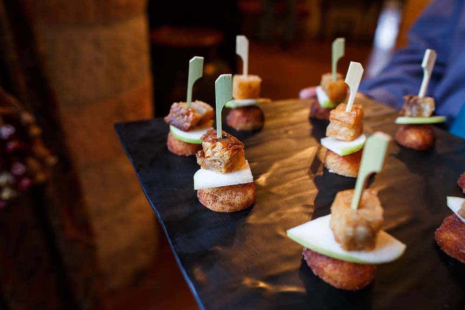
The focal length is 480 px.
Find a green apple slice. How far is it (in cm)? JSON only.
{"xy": [332, 248], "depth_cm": 22.4}
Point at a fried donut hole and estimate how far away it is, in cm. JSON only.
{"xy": [339, 271], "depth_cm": 22.7}
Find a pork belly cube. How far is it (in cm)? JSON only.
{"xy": [356, 220], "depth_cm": 21.6}
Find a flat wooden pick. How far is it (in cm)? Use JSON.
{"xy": [370, 162], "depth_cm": 20.3}
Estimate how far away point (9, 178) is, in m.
0.288
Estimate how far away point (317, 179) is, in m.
0.314
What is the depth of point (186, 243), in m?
0.247
